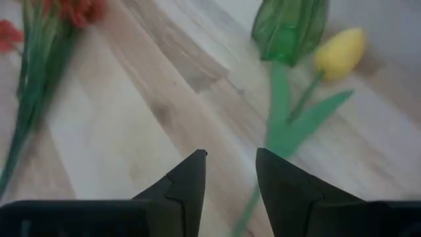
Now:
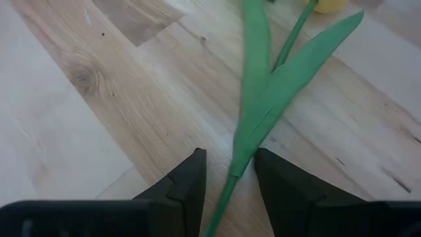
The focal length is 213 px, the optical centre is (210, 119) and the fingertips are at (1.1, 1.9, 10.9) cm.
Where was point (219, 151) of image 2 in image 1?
[249, 169]
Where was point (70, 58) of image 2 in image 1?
[152, 98]
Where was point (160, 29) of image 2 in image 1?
[212, 82]
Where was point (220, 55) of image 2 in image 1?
[253, 104]
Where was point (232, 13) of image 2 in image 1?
[263, 73]
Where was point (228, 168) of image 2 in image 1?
[253, 181]
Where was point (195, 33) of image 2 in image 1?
[236, 86]
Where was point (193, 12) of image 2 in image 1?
[234, 69]
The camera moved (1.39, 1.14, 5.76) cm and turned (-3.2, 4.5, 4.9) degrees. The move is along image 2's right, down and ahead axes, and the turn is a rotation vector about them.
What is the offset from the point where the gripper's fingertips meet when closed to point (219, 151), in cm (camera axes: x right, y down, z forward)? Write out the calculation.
Match in image 1: (249, 169)
Lens distortion: small
Without the rotation = (249, 169) rotated by (3.2, -4.5, -4.9) degrees = (235, 153)
Disparity in x = 235 - 219 = 16 px
Pixels from centre = 235 - 210 = 25 px
Depth = (focal length * move right - pixels from centre * move ahead) / disparity = (213 * 1.39 - 25 * 5.76) / 16 = (296.07 - 144) / 16 = 152.07 / 16 = 9.5 cm
Right of the camera = (x - centre x) * depth / focal length = (219 - 210) * 9.5 / 213 = 0.4 cm
Down from the camera = (y - centre y) * depth / focal length = (151 - 119) * 9.5 / 213 = 1.4 cm
From the fingertips = (right, down, depth) - fingertips = (0.4, 1.4, 9.5) - (1.1, 1.9, 10.9) = (-0.7, -0.5, -1.4) cm
Between the fingers? yes
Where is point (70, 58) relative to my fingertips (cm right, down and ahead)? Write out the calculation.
Match in image 1: (152, 98)
Lens distortion: small
Without the rotation = (152, 98) rotated by (3.2, -4.5, -4.9) degrees = (131, 91)
Disparity in x = 131 - 70 = 61 px
Pixels from centre = 131 - 210 = -79 px
Depth = (focal length * move right - pixels from centre * move ahead) / disparity = (213 * 1.39 - (-79) * 5.76) / 61 = (296.07 - (-455.04)) / 61 = 751.11 / 61 = 12.3 cm
Right of the camera = (x - centre x) * depth / focal length = (70 - 210) * 12.3 / 213 = -8.1 cm
Down from the camera = (y - centre y) * depth / focal length = (58 - 119) * 12.3 / 213 = -3.5 cm
From the fingertips = (right, down, depth) - fingertips = (-8.1, -3.5, 12.3) - (1.1, 1.9, 10.9) = (-9.2, -5.4, 1.4) cm
Between the fingers? no
